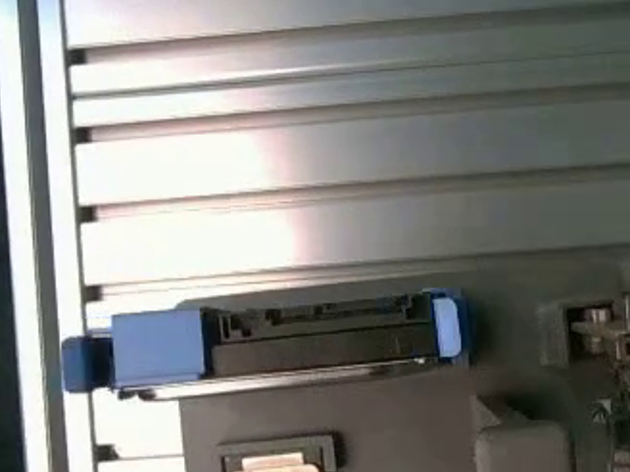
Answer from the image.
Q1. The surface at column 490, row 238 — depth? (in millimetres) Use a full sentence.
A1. Along the camera's viewing axis, the surface at column 490, row 238 is 364 millimetres out.

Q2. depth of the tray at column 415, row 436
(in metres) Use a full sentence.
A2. The camera sees the tray at column 415, row 436 at a depth of 0.349 metres.

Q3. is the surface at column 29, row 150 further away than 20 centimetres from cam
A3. yes

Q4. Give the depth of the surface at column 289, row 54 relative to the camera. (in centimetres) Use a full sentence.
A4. The surface at column 289, row 54 appears at a camera distance of 39.2 centimetres.

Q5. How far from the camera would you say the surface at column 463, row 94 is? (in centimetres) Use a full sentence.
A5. The estimated depth of the surface at column 463, row 94 from the camera is 37.6 centimetres.

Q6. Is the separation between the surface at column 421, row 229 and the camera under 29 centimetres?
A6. no

